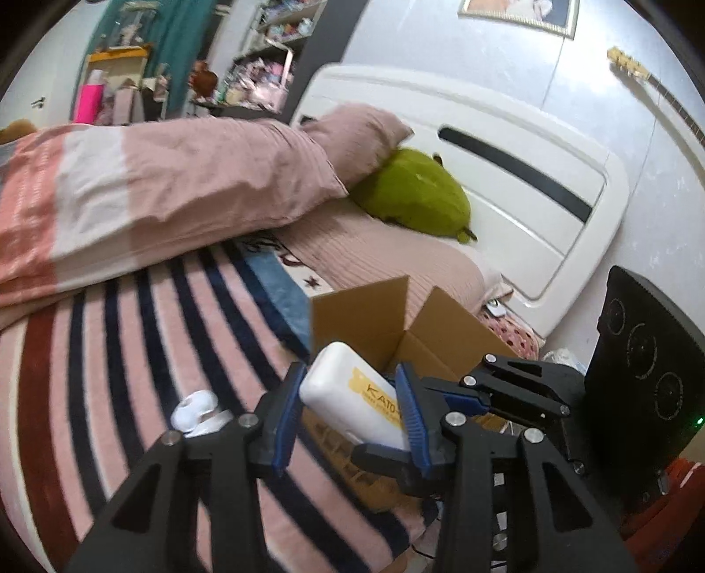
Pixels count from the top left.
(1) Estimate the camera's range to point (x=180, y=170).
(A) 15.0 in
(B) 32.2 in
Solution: (A)
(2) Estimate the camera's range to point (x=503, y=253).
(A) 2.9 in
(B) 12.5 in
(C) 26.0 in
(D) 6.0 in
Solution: (C)
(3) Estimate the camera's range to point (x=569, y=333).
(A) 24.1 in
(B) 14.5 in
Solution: (A)
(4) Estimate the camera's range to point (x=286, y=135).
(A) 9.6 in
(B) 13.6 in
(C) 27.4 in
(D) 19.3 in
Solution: (D)
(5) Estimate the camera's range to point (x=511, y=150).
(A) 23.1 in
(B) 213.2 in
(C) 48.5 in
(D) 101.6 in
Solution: (A)
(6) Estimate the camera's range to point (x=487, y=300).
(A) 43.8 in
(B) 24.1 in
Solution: (B)
